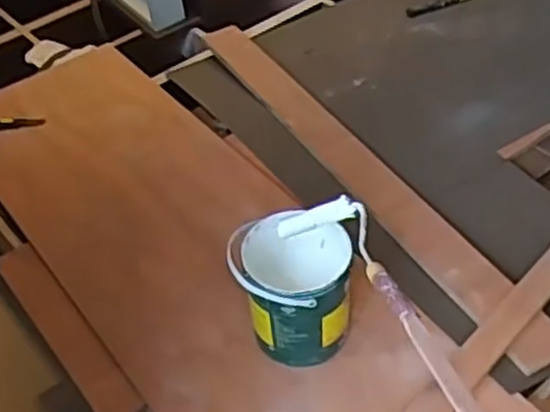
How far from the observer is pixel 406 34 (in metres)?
1.942

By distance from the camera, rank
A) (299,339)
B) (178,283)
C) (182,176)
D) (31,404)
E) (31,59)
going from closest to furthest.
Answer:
(299,339), (178,283), (182,176), (31,404), (31,59)

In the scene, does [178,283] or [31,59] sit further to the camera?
[31,59]

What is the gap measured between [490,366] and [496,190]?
42.7 centimetres

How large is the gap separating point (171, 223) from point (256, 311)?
30.8 cm

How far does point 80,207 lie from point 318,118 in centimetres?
55.1

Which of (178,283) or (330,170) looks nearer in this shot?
(178,283)

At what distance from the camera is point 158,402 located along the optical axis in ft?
3.997

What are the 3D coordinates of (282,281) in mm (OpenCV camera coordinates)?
(12, 120, 1200)

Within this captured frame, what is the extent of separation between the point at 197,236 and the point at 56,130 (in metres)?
0.499

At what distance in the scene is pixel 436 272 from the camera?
1.343 metres

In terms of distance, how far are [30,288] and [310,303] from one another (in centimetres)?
55.8

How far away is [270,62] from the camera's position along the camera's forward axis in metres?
1.800

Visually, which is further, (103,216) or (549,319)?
(103,216)

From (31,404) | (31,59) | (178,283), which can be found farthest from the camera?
(31,59)

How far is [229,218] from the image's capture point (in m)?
1.448

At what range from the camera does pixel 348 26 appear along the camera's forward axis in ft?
6.623

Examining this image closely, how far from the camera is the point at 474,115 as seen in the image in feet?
5.546

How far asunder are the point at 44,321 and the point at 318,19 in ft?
3.774

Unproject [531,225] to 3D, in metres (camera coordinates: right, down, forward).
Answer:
(0.482, 0.036, 1.411)

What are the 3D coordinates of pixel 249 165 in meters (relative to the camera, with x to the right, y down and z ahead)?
(-0.054, -0.086, 1.570)

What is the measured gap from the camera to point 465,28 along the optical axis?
1916mm

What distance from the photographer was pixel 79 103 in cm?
174.9
